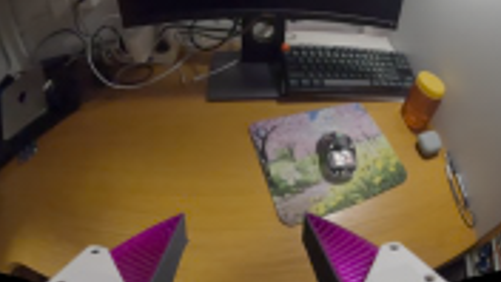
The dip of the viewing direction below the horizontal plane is 53 deg.
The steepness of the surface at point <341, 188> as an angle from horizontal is 2 deg.
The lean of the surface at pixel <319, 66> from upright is 77 deg.
